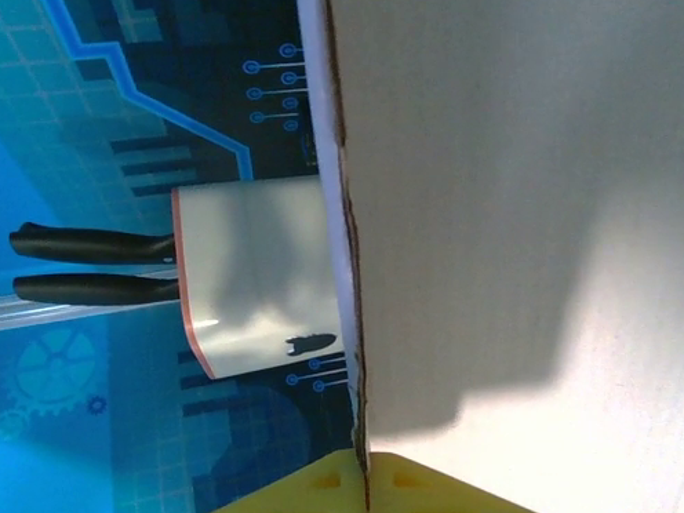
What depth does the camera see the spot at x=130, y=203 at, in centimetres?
About 73.1 centimetres from the camera.
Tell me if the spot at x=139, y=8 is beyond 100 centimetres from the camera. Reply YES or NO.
NO
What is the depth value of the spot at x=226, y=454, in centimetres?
Looks like 78.6 centimetres.
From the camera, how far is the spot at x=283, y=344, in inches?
It's 16.1 inches away.
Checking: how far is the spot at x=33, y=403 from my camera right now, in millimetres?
Looks like 805 millimetres.
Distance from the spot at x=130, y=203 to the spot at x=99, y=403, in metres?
My estimate is 0.314 metres.
